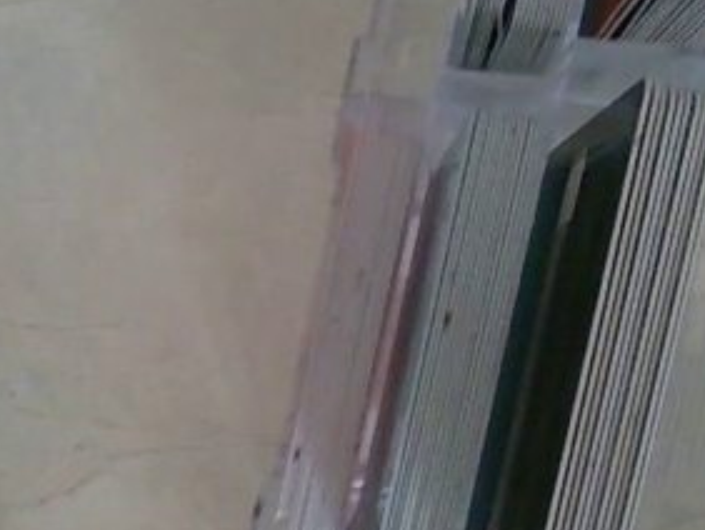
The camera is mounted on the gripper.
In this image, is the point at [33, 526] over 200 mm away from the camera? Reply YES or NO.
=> YES
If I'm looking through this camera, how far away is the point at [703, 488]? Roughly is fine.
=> Approximately 210 mm.
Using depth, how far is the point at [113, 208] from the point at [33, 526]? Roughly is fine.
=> Close to 88 mm.
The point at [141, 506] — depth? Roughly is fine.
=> 245 mm, roughly.
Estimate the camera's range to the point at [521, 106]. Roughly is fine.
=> That's 164 mm.
